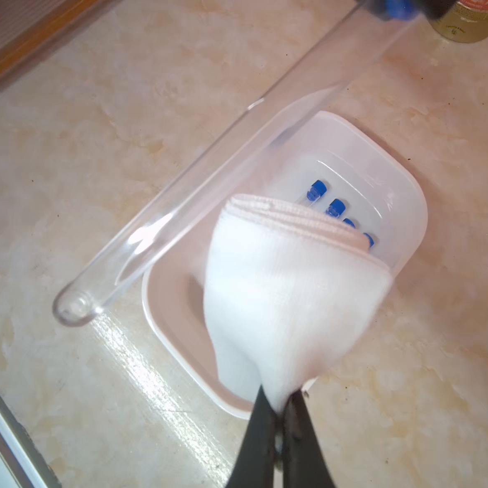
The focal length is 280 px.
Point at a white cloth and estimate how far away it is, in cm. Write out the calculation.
Pixel: (297, 285)
Endpoints: (206, 271), (357, 338)
Apparent size = √((357 − 206)² + (338 − 271)²) = 165 px
Actual size ≈ 5.2 cm
Depth = focal length × actual size / apparent size = 280 × 5.2 / 165 = 8.8 cm
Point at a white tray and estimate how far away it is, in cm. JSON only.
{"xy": [330, 152], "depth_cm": 30.9}
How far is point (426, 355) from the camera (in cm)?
28.0
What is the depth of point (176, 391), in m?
0.274
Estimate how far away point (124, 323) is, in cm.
28.9
